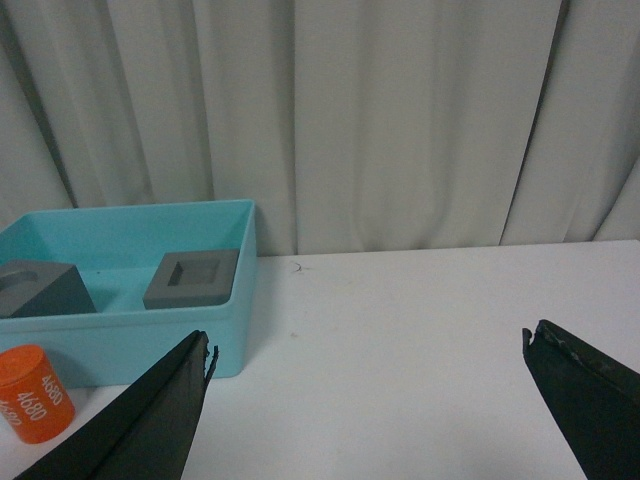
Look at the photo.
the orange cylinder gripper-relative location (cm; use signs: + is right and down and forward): (-25.3, 22.0, 14.8)
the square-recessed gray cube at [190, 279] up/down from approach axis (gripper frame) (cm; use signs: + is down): 18.6
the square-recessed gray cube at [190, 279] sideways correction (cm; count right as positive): -15.5
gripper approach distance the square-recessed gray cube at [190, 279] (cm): 28.9
